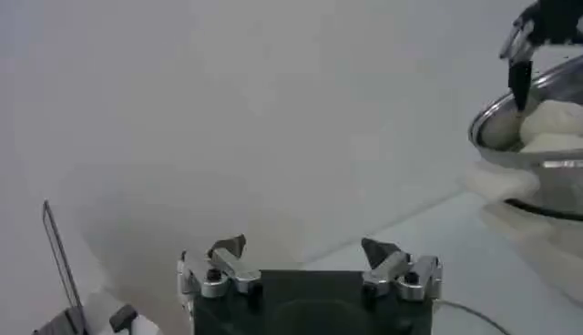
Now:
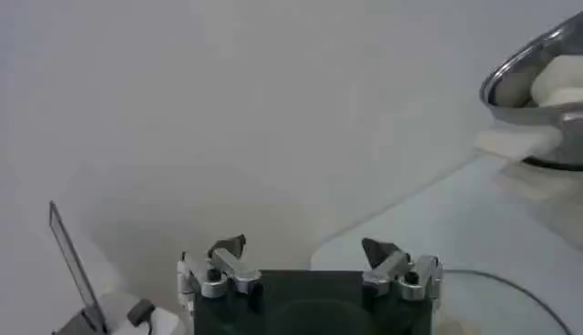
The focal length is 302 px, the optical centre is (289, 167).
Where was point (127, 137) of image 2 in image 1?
[128, 143]
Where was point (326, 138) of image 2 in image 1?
[322, 159]
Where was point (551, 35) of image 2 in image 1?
[537, 82]
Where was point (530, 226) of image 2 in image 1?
[513, 263]
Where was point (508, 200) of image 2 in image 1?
[494, 235]
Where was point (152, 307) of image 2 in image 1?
[134, 314]
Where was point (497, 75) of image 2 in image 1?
[487, 114]
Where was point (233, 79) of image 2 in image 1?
[235, 95]
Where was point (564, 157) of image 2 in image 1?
[542, 201]
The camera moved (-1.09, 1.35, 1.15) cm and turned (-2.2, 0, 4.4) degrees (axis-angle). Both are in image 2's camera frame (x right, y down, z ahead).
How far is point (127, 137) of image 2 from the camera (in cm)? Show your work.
Same point in image 1: (128, 143)
Lens distortion: small
Corrected for the turn = (128, 143) rotated by (2.2, 0, -4.4) degrees = (126, 144)
Disparity in y = 144 - 137 = 7 px, too small to triangulate
Depth by eye ≈ 72.3 cm
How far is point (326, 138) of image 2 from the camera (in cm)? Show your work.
Same point in image 1: (322, 159)
Lens distortion: small
Corrected for the turn = (322, 159) rotated by (2.2, 0, -4.4) degrees = (321, 145)
Disparity in y = 145 - 138 = 7 px, too small to triangulate
Depth by eye ≈ 68.9 cm
